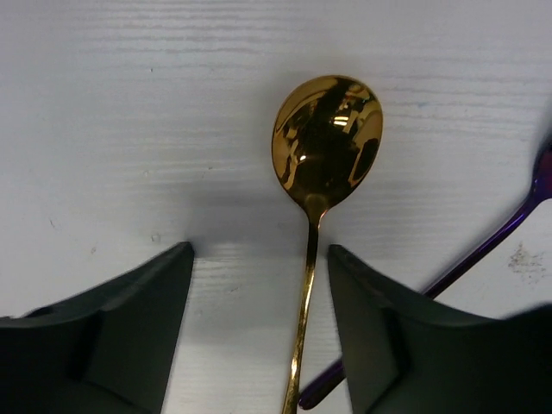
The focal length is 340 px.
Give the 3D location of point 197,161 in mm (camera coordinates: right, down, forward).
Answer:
(-30, -20, 135)

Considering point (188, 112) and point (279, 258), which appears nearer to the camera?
point (188, 112)

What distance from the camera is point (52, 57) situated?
0.12 metres

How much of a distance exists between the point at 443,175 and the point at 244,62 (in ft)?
0.29

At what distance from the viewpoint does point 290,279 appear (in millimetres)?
155

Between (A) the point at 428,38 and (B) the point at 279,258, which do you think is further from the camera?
(B) the point at 279,258

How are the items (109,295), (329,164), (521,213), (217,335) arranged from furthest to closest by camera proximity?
1. (217,335)
2. (521,213)
3. (329,164)
4. (109,295)

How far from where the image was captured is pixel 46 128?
0.427ft

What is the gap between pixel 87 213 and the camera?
14.4cm

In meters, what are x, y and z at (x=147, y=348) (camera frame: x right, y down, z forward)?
(-0.036, 0.039, 0.097)

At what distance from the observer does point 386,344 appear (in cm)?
7.5

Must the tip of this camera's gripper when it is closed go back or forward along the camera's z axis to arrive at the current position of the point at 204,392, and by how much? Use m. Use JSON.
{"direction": "forward", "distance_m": 0.034}

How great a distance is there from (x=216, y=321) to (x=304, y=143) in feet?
0.33

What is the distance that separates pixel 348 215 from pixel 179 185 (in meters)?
0.07

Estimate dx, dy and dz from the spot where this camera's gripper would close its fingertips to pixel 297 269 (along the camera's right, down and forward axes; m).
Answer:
(0.017, 0.009, 0.004)

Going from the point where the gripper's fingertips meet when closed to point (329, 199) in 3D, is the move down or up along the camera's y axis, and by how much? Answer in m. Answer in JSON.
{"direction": "up", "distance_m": 0.022}

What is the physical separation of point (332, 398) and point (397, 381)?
0.14 meters

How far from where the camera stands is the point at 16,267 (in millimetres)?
154

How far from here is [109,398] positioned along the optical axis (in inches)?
3.03

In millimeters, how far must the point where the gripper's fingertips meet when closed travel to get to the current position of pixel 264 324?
41

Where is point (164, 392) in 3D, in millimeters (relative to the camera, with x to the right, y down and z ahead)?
(-37, 61, 113)

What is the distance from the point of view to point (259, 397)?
0.18 meters

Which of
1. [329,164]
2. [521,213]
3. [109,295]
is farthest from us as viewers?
[521,213]

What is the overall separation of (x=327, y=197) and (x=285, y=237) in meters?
0.03

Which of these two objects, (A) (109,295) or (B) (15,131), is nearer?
(A) (109,295)

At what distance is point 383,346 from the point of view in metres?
0.08
